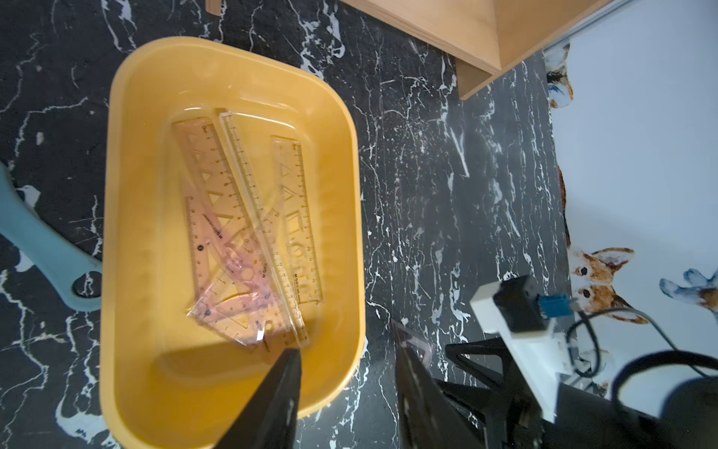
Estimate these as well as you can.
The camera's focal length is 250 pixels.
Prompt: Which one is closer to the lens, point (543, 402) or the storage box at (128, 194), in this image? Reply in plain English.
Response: Comparing point (543, 402) and the storage box at (128, 194), the smaller distance from the camera belongs to the storage box at (128, 194).

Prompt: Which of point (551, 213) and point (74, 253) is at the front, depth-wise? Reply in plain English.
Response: Of the two, point (551, 213) and point (74, 253), the one nearest the camera is point (74, 253).

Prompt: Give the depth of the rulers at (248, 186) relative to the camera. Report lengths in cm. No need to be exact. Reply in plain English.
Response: The rulers at (248, 186) are at a depth of 23 cm.

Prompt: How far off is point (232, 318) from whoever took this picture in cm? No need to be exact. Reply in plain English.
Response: The picture puts point (232, 318) at a depth of 22 cm.

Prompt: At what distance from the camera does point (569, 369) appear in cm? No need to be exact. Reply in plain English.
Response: The camera sees point (569, 369) at a depth of 21 cm.

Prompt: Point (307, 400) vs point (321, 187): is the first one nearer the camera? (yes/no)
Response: yes

